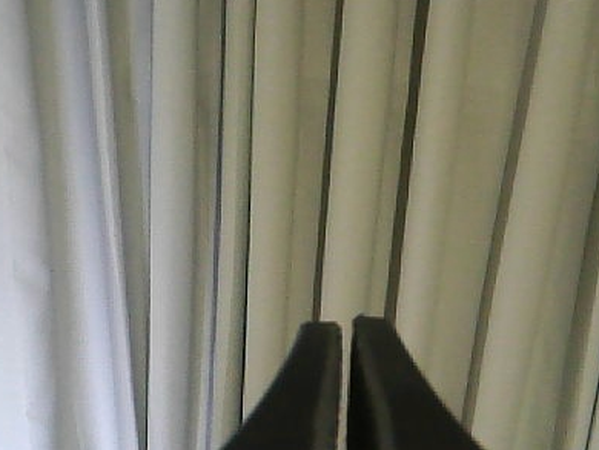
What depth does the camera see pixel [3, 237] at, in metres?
~0.962 m

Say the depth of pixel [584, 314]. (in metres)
~1.134 m

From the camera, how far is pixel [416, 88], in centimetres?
~100.8 cm

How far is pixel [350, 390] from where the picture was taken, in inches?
~4.0 in

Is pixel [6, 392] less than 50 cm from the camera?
Nope

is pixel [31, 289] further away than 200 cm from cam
Nope

